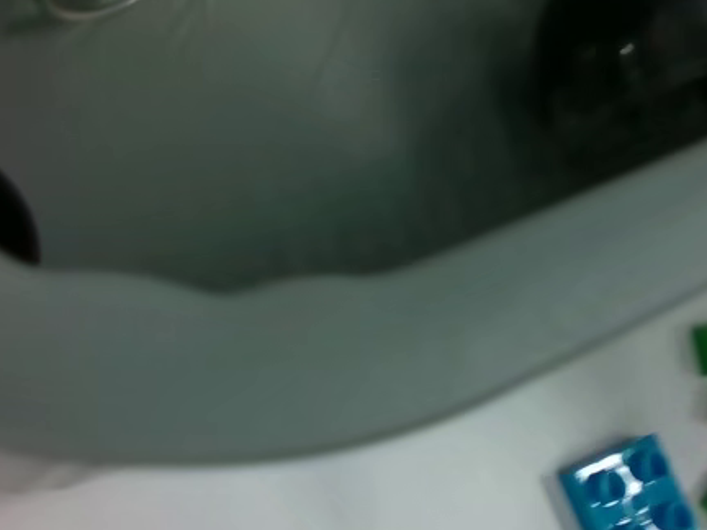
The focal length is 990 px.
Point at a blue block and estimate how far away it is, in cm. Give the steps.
Location: (625, 506)
Endpoints: (581, 527), (673, 481)
Span in pixels = sqrt((673 - 581)^2 + (527 - 481)^2) = 103 px
Actual span ≈ 3.1 cm
Distance = focal length * actual span / span in pixels = 990 * 3.1 / 103 = 29.8 cm
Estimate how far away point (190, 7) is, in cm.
27.1
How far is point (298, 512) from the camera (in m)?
0.253
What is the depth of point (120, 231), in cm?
25.0
